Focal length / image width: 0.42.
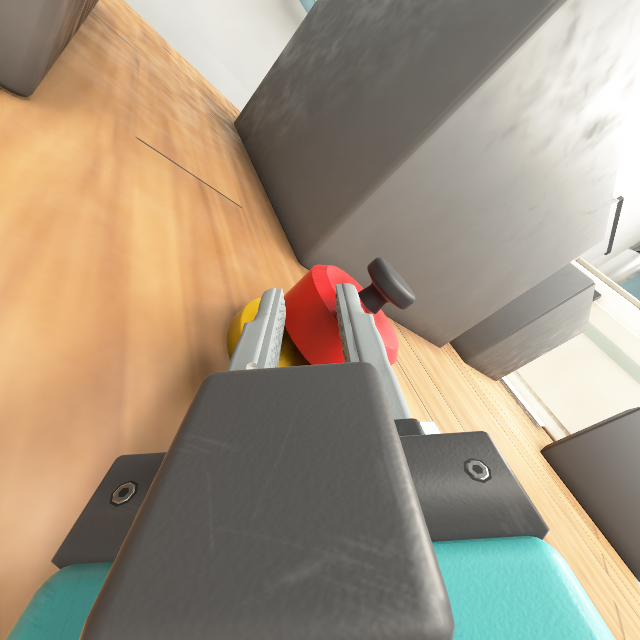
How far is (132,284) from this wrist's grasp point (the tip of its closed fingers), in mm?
106

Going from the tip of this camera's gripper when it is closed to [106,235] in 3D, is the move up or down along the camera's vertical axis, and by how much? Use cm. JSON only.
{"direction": "up", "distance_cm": 4.1}

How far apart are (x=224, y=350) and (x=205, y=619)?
17.9 cm

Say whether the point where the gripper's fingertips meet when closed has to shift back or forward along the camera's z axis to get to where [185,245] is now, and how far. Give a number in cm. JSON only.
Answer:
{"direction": "forward", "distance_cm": 7.0}

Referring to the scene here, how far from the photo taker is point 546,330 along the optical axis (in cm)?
110.6

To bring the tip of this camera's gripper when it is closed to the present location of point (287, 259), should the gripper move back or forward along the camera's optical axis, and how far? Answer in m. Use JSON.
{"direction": "forward", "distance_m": 0.224}

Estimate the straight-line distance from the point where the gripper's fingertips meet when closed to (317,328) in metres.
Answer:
0.019

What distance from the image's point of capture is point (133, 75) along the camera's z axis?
1.335 ft

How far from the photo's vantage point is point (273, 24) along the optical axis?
1.078 metres

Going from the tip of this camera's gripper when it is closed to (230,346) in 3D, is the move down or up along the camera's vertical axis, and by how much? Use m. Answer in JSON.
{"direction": "down", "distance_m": 0.030}

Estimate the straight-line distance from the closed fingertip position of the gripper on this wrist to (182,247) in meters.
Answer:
0.132

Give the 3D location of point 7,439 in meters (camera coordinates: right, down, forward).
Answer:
(-0.102, 0.039, 0.094)

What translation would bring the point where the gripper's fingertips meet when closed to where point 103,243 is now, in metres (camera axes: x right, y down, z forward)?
(-0.126, -0.034, 0.008)

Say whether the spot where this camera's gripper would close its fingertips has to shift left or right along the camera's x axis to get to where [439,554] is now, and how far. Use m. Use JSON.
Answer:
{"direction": "right", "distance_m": 0.024}

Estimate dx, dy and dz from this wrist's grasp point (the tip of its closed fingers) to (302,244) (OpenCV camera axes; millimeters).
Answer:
(-19, -96, 247)

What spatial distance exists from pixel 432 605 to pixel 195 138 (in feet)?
1.769

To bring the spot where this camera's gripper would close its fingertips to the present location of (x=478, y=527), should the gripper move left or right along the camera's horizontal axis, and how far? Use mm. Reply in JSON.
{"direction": "right", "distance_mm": 31}

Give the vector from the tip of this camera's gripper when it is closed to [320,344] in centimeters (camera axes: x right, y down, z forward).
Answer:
(0.6, 2.7, 0.8)

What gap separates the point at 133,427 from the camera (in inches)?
4.88

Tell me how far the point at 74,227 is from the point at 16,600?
6.63 inches
